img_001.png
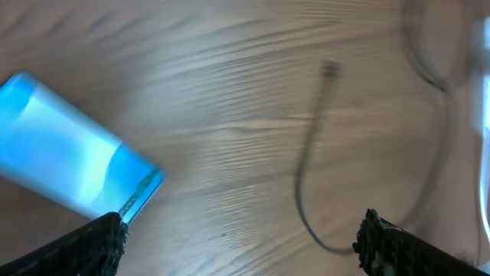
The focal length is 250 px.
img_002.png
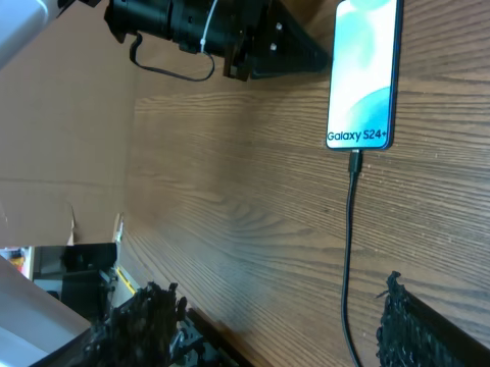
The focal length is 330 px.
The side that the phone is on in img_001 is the left.
